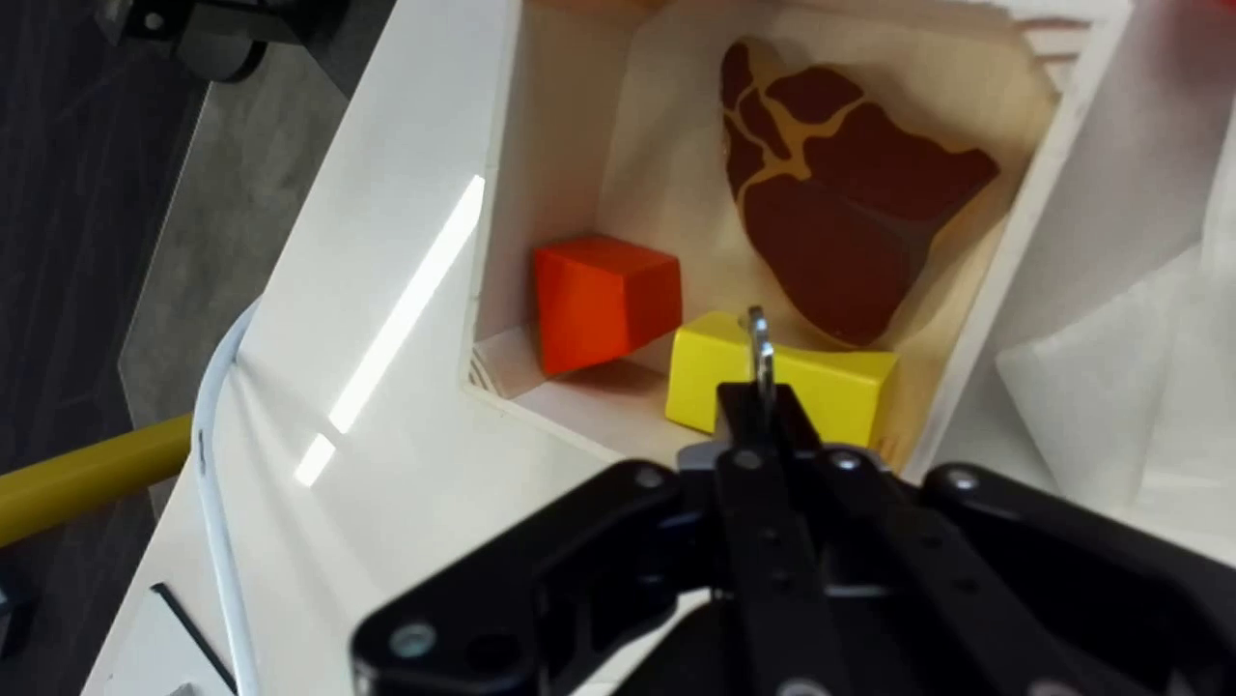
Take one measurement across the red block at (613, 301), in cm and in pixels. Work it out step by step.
Actual span ≈ 4.8 cm
Edges: (539, 307), (680, 296)
Span in pixels = √((680 - 539)² + (307 - 296)²) = 141 px
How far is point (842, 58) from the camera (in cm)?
19.7
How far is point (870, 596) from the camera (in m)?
0.10
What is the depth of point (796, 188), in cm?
20.2
